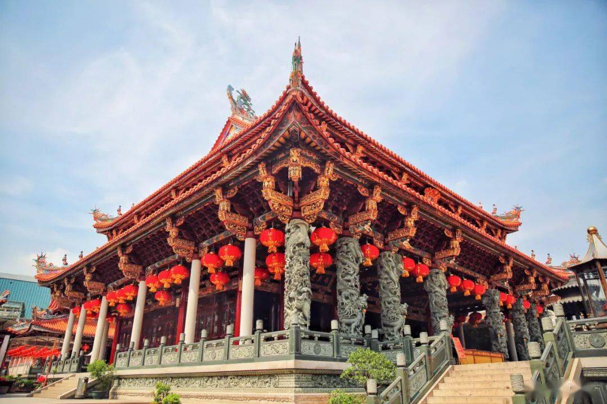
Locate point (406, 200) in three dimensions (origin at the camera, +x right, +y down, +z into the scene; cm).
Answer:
(296, -4, 1152)

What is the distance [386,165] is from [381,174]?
267cm

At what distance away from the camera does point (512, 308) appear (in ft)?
59.2

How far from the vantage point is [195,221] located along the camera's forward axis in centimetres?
1268

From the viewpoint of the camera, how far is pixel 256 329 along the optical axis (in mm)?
8633

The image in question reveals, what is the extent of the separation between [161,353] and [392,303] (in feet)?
22.3

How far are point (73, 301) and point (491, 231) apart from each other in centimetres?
2104

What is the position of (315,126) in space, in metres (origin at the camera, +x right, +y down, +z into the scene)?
(0.26, -1.68, 8.86)

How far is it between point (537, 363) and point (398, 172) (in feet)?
25.4

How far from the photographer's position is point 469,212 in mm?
16750

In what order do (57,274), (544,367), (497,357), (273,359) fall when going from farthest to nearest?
(57,274) → (497,357) → (273,359) → (544,367)

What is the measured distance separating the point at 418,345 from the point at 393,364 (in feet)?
8.34

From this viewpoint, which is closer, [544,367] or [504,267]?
[544,367]

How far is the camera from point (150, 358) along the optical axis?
1208 cm

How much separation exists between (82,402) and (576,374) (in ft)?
40.3

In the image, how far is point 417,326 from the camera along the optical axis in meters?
18.9

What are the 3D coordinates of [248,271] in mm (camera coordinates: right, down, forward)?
(-1453, 1821, 10477)

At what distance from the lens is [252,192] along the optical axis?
36.0ft

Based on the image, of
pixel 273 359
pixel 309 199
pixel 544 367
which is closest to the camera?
pixel 544 367

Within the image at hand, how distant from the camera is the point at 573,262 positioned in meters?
24.8

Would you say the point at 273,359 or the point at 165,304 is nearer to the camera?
the point at 273,359

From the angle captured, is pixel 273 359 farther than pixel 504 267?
No

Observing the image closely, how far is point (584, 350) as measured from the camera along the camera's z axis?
8078 millimetres
